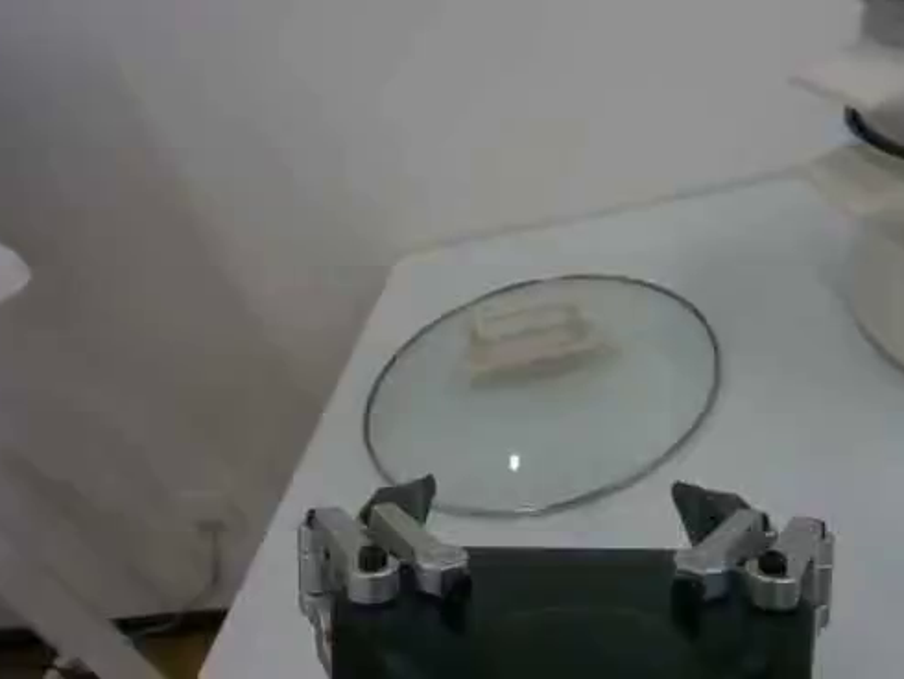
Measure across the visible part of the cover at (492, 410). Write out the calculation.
True size ≈ 27.7 cm
Endpoints: (369, 452), (712, 338)
Size in pixels = sqrt((712 - 369)^2 + (452 - 338)^2) = 361 px
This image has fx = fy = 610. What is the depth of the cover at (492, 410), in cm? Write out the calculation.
Distance from the camera = focal length * true size / size in pixels = 610 * 27.7 / 361 = 46.8 cm
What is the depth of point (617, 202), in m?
0.698
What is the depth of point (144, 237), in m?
0.786
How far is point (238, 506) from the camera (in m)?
1.102
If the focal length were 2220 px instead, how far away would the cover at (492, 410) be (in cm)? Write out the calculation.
Distance from the camera = focal length * true size / size in pixels = 2220 * 27.7 / 361 = 170.3 cm
